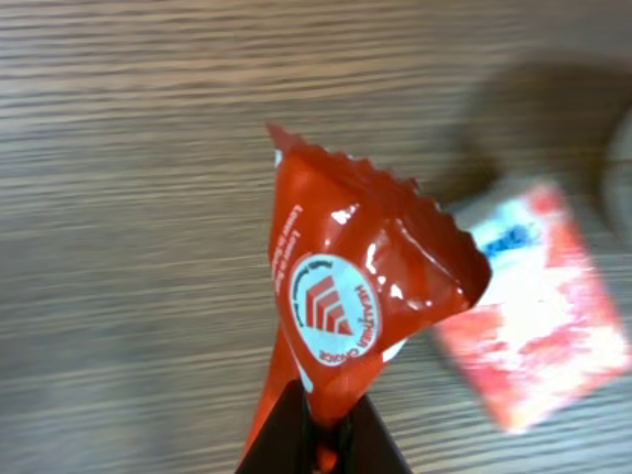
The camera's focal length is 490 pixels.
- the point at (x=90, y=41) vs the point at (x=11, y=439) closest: The point at (x=90, y=41)
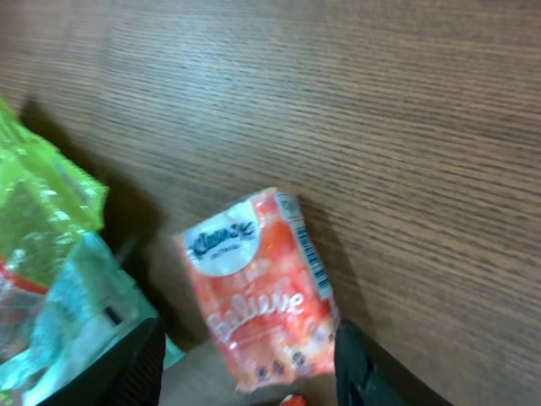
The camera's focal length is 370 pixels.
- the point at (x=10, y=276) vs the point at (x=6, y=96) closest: The point at (x=10, y=276)
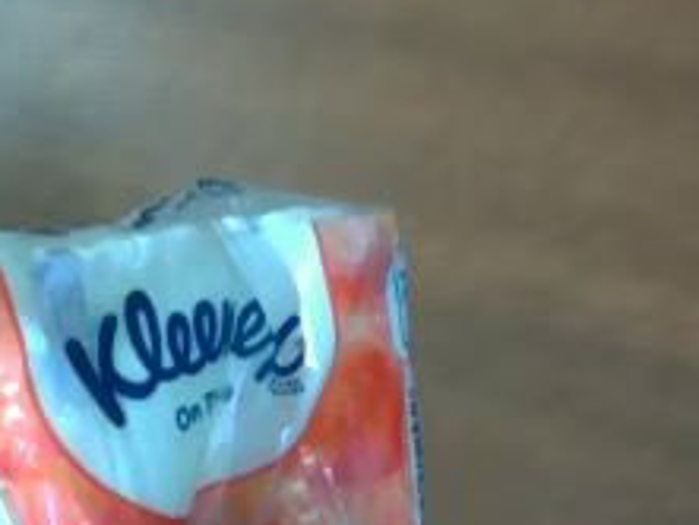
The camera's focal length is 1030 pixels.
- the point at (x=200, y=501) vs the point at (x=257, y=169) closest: The point at (x=200, y=501)
